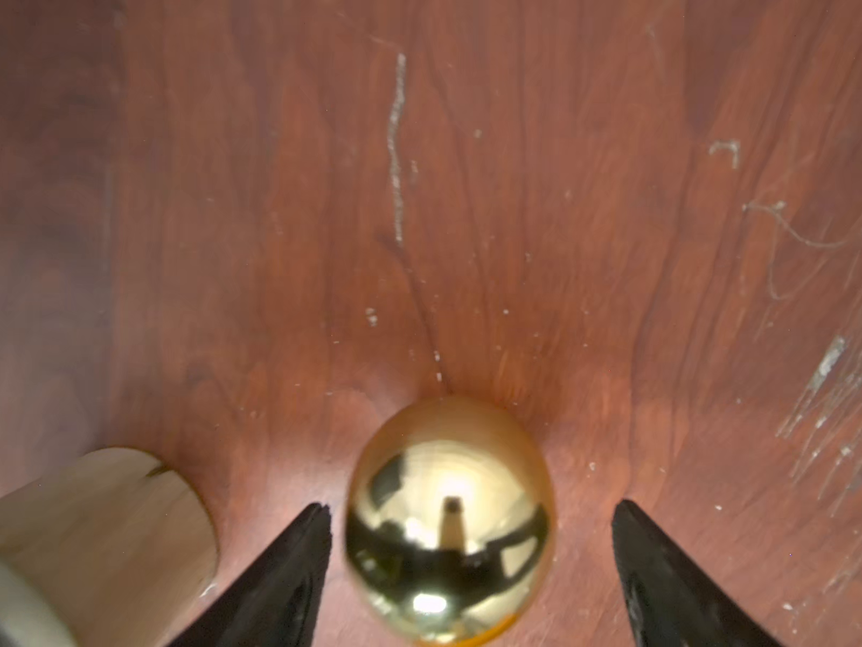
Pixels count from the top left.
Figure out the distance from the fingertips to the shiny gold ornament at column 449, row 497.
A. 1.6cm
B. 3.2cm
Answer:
A
